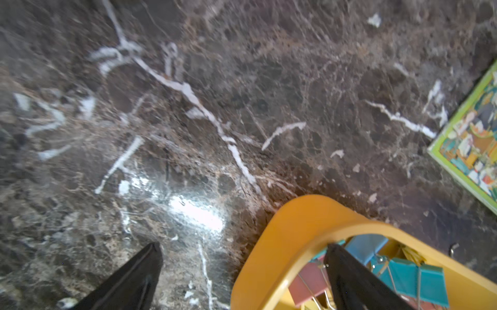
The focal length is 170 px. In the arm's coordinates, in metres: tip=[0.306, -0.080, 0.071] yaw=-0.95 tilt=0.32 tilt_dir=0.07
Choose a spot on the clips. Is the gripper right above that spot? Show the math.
Clips: pixel (409, 278)
Where the gripper would land: (231, 202)
Gap right in the picture ≈ 0.149 m
Gap up in the picture ≈ -0.061 m
Picture right, in the arm's axes = (cos(yaw), sin(yaw)) = (cos(-0.95), sin(-0.95)) = (0.582, -0.813)
Picture up, in the arm's axes = (-sin(yaw), cos(yaw)) = (0.813, 0.582)
Move = gap right × picture right + gap up × picture up = 0.149 × (0.582, -0.813) + (-0.061) × (0.813, 0.582) = (0.037, -0.157) m
Goal = tip + move = (0.306, -0.080) + (0.037, -0.157) = (0.343, -0.237) m
Length of the move = √(0.037² + (-0.157)²) = 0.161 m
Lined up (within 0.02 m)? 0.161 ≥ 0.02, so no
